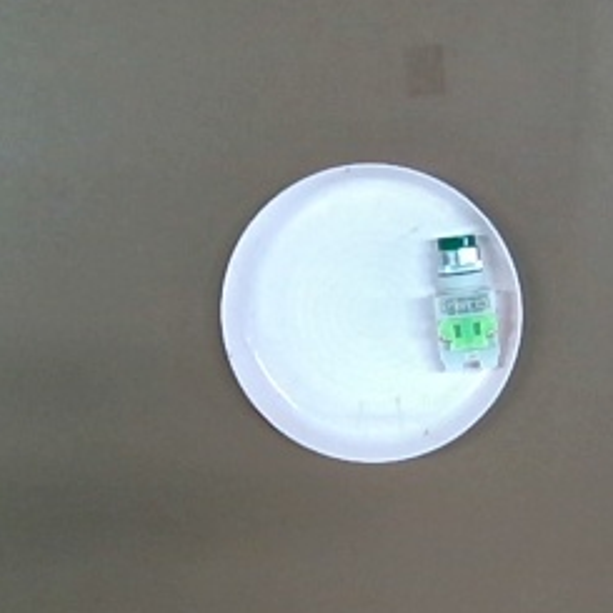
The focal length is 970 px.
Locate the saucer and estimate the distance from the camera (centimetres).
(x=326, y=326), 60.8 cm

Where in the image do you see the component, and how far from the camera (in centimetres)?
(x=459, y=301), 58.3 cm

